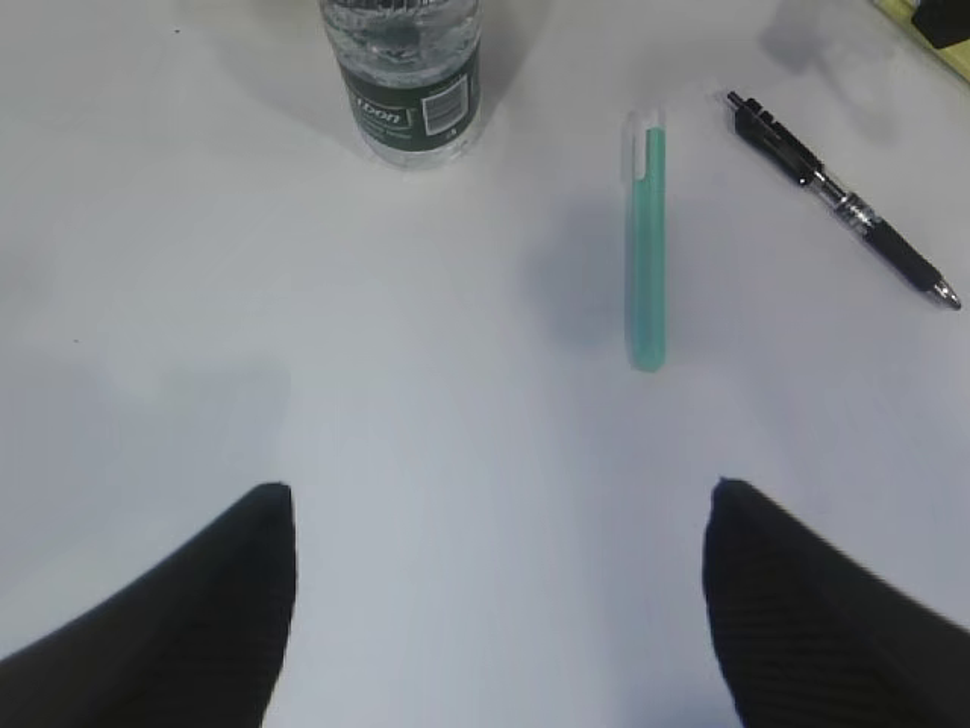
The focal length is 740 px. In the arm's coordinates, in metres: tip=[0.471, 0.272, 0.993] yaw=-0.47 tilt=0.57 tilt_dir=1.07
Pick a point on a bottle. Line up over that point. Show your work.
Bottle: pixel (405, 53)
Going straight down, the gripper lands at: (483, 510)
Gap right in the image ≈ -0.031 m
Gap up in the image ≈ 0.160 m
Image right, in the arm's axes = (cos(yaw), sin(yaw)) = (cos(-0.47), sin(-0.47)) = (0.892, -0.453)
Image up, in the arm's axes = (-sin(yaw), cos(yaw)) = (0.453, 0.892)
Move = gap right × image right + gap up × image up = -0.031 × (0.892, -0.453) + 0.160 × (0.453, 0.892) = (0.045, 0.157) m
Goal = tip + move = (0.471, 0.272) + (0.045, 0.157) = (0.516, 0.429) m
Length of the move = √(0.045² + 0.157²) = 0.163 m
Lined up already (within 0.02 m)? 0.163 ≥ 0.02, so no
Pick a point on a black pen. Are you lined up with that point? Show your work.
Black pen: pixel (755, 125)
Going straight down, the gripper lands at: (483, 510)
Gap right in the image ≈ 0.129 m
Gap up in the image ≈ 0.185 m
Image right, in the arm's axes = (cos(yaw), sin(yaw)) = (cos(-0.47), sin(-0.47)) = (0.892, -0.453)
Image up, in the arm's axes = (-sin(yaw), cos(yaw)) = (0.453, 0.892)
Move = gap right × image right + gap up × image up = 0.129 × (0.892, -0.453) + 0.185 × (0.453, 0.892) = (0.199, 0.107) m
Goal = tip + move = (0.471, 0.272) + (0.199, 0.107) = (0.670, 0.379) m
Length of the move = √(0.199² + 0.107²) = 0.226 m
Lined up (within 0.02 m)? 0.226 ≥ 0.02, so no
